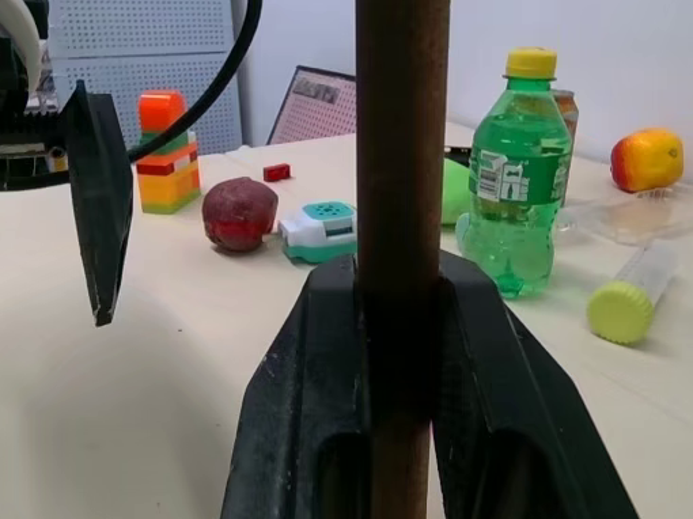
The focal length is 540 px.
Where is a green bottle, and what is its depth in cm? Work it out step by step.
Pixel: (512, 178)
Endpoints: (470, 163), (566, 179)
Size in pixels = √((566 − 470)² + (179 − 163)²) = 97 px
Actual size ≈ 6.1 cm
Depth = focal length × actual size ÷ size in pixels = 540 × 6.1 ÷ 97 = 34.0 cm
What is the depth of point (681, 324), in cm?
34.0
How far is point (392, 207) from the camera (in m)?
0.07
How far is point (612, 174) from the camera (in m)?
0.60
